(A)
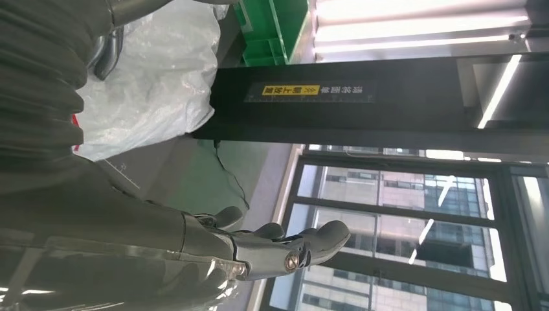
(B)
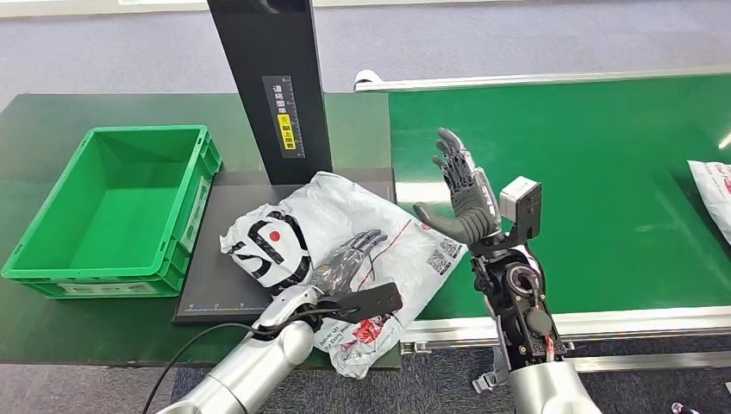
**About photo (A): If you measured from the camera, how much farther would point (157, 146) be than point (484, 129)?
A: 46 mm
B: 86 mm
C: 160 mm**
B: 86 mm

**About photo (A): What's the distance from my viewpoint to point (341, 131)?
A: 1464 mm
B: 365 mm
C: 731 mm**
B: 365 mm

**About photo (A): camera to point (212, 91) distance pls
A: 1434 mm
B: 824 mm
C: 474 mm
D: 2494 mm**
C: 474 mm

